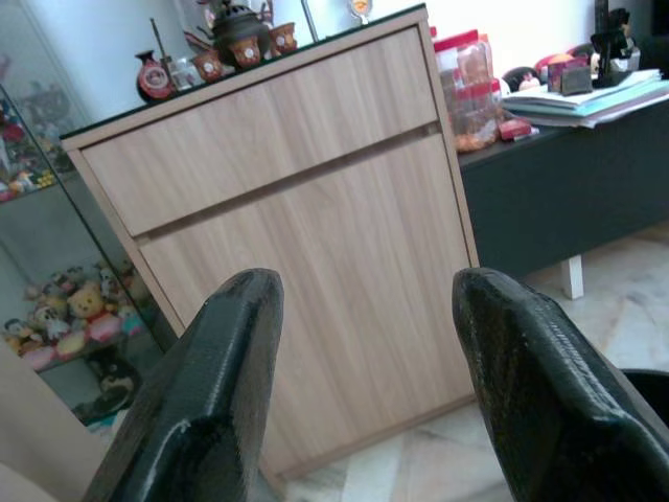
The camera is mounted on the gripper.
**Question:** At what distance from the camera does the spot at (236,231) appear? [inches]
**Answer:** The spot at (236,231) sits about 28.7 inches away.

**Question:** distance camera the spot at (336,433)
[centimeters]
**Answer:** About 95.0 centimeters from the camera.

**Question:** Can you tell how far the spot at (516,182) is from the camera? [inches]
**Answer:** Somewhere near 37.7 inches.

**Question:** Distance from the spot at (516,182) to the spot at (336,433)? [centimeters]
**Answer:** Somewhere around 69.8 centimeters.

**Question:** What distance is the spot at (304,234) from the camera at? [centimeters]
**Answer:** The camera is 75.6 centimeters from the spot at (304,234).

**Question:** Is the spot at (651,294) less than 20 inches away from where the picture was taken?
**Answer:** No

